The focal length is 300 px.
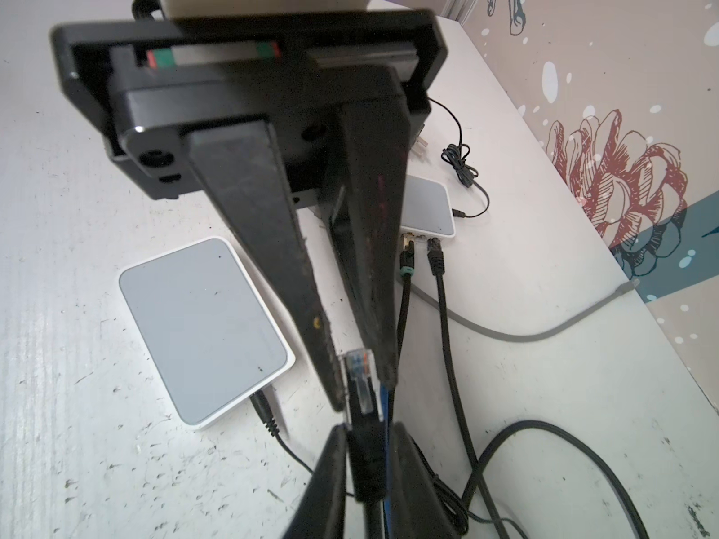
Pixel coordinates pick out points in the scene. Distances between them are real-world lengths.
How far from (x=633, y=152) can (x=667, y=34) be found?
139 mm

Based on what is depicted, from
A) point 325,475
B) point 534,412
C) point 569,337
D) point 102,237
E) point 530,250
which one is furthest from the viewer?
point 530,250

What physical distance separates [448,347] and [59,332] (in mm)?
267

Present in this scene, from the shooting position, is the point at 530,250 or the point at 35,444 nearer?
the point at 35,444

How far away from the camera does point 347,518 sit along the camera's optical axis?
0.191 m

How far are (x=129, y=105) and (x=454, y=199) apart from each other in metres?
0.340

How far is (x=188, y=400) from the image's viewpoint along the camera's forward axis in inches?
6.79

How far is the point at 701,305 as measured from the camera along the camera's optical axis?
0.386 metres

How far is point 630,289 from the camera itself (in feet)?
1.290

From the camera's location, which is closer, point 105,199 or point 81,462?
point 81,462

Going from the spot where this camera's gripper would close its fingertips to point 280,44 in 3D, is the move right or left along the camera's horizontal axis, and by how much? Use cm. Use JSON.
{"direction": "left", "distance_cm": 2.3}

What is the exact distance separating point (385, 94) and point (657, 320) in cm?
55.6

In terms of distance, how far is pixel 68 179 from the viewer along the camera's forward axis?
0.732ft

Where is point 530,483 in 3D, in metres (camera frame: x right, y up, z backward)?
(0.137, -0.160, -0.240)

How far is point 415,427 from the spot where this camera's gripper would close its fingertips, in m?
0.154

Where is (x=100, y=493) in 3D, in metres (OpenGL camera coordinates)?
(-0.134, -0.109, -0.163)

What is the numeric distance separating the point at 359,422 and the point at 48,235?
0.240 m

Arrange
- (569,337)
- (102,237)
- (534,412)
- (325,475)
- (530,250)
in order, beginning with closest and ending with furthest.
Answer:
(325,475)
(102,237)
(534,412)
(569,337)
(530,250)

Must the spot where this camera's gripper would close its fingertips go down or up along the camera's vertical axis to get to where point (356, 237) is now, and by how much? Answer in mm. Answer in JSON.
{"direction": "up", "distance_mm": 58}

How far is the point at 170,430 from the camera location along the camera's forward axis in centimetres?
18.2

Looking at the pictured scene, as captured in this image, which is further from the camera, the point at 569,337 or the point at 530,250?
the point at 530,250

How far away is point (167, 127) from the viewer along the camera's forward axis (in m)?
0.069

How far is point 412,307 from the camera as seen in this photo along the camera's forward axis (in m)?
0.274

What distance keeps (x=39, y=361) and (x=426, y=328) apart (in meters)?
0.257

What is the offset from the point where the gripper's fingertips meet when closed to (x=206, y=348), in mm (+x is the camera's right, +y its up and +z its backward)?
(-94, 4, -91)

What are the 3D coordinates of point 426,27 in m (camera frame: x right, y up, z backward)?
(0.021, 0.070, -0.092)

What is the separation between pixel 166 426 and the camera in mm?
183
